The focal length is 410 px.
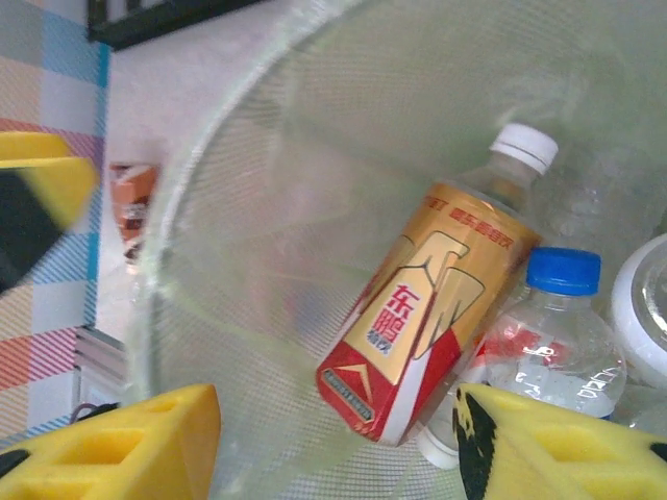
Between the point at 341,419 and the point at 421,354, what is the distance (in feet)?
0.244

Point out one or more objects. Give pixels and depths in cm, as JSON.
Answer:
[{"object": "gold bottle", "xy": [438, 302], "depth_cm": 20.3}]

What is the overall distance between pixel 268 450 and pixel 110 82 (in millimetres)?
674

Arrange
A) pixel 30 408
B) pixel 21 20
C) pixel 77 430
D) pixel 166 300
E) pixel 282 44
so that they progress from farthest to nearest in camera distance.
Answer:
pixel 30 408 > pixel 21 20 > pixel 166 300 > pixel 282 44 > pixel 77 430

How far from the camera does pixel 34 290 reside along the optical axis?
68.1 centimetres

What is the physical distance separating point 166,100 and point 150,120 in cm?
4.4

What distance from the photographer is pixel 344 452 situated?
243 millimetres

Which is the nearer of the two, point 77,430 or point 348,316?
point 77,430

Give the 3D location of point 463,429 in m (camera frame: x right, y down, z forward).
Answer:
(0.029, 0.038, 0.087)

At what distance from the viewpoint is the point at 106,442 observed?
0.071 m

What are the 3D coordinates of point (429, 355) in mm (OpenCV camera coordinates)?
(51, 53, 207)

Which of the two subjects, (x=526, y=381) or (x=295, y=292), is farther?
(x=295, y=292)

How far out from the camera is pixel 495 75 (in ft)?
0.513

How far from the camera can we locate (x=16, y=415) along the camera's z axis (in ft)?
2.265

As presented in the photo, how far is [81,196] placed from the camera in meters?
0.210

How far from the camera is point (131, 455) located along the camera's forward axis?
62 millimetres

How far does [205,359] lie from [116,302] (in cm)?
58.4

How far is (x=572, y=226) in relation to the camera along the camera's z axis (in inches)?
8.76
